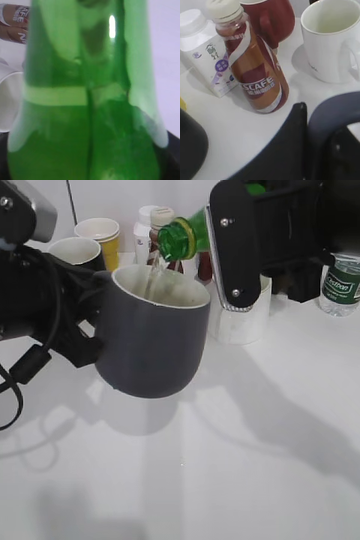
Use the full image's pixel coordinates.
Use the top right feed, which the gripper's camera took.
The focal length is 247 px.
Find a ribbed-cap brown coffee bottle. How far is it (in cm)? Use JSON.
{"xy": [252, 64], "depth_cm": 27.7}
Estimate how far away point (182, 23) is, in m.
0.31
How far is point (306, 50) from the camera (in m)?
0.34
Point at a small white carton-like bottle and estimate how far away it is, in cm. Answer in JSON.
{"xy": [204, 51], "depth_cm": 32.5}
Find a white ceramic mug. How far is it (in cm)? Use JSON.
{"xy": [334, 39], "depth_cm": 29.2}
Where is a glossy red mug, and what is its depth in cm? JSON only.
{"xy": [270, 8], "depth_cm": 39.9}
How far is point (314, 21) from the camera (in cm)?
34.9
